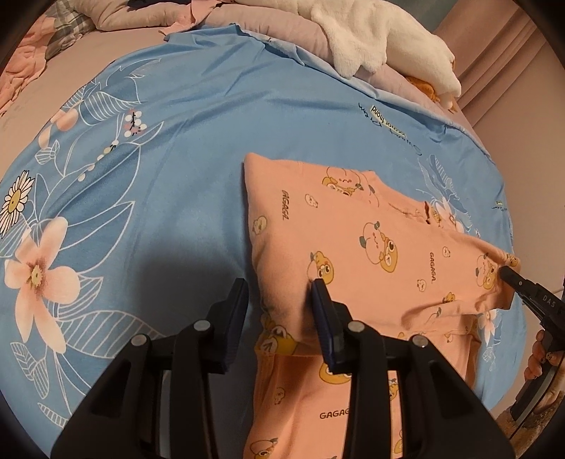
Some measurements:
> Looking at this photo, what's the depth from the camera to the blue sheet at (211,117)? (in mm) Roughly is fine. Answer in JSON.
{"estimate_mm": 182}
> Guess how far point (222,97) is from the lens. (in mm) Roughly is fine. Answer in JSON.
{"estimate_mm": 200}
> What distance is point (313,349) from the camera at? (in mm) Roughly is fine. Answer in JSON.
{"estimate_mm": 107}
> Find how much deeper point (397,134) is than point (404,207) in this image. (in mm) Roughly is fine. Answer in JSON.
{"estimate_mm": 93}
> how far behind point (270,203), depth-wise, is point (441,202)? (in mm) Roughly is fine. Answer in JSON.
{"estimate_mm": 149}
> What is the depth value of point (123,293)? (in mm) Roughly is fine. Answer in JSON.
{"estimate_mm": 106}
